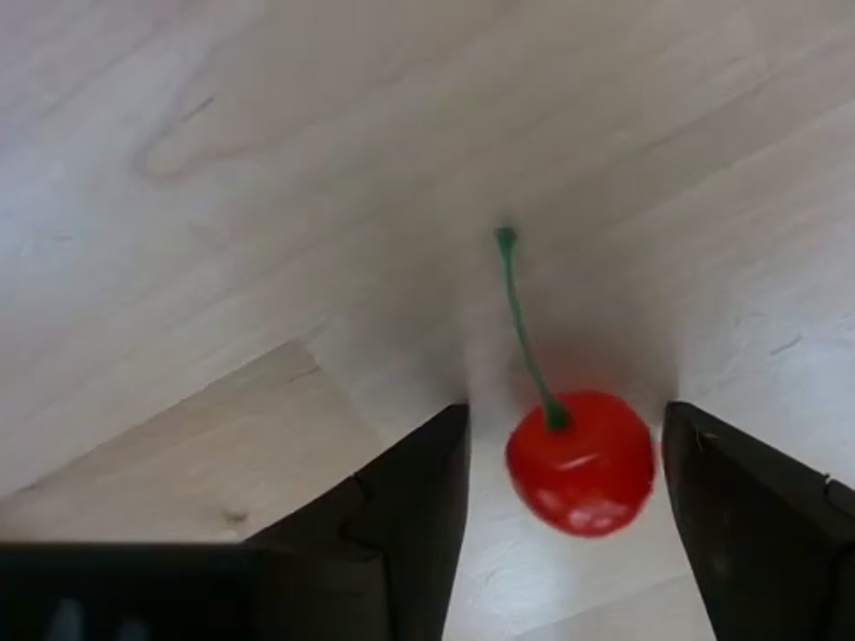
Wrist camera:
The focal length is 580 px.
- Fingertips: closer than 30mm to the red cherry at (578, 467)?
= Yes.
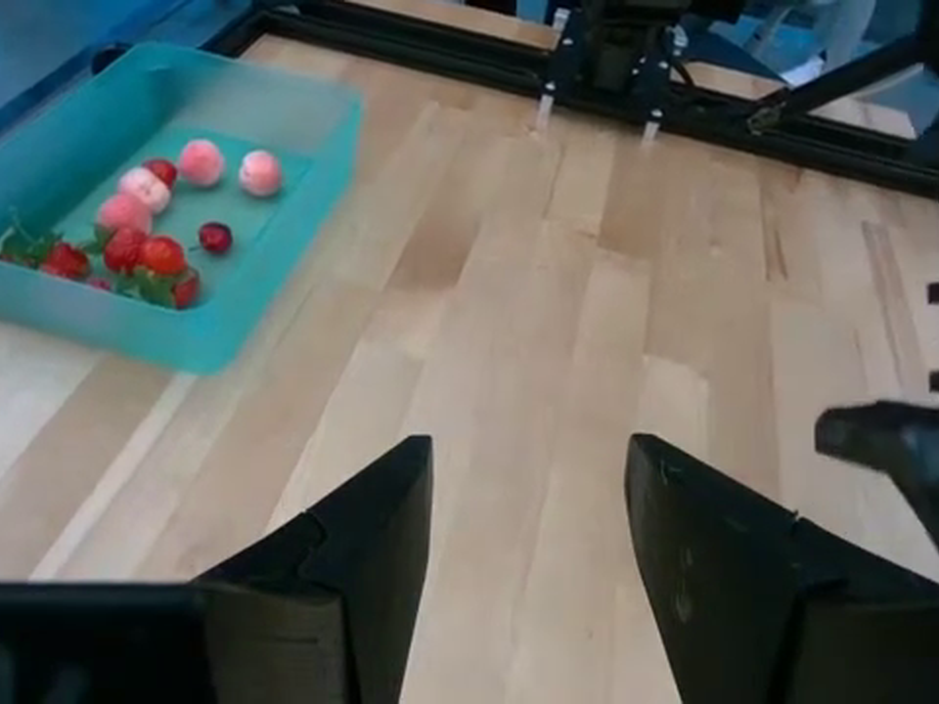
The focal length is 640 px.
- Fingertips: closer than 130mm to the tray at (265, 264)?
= No.
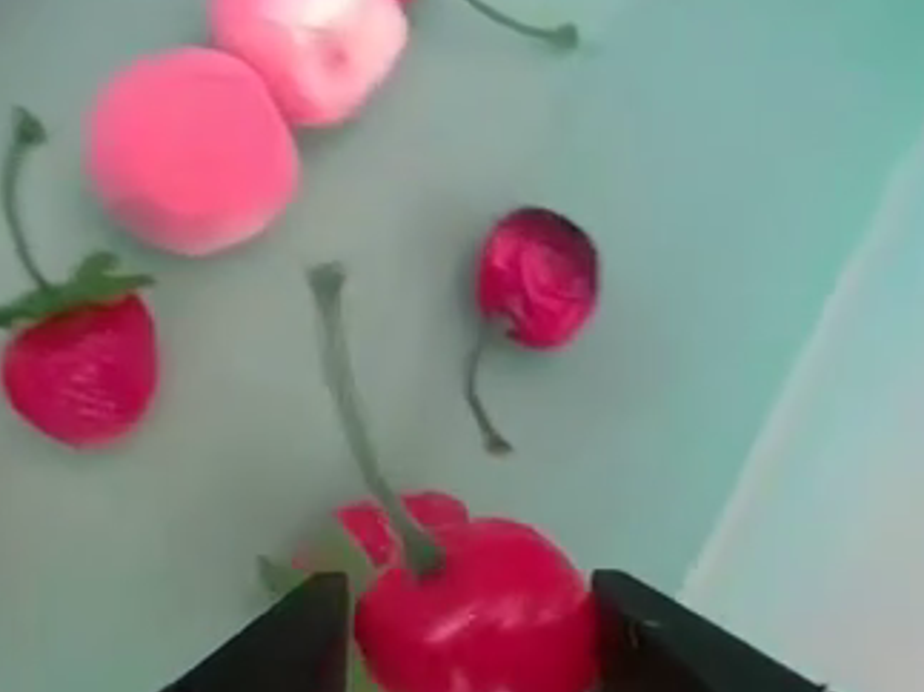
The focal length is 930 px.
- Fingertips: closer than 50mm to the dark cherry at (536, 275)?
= No.
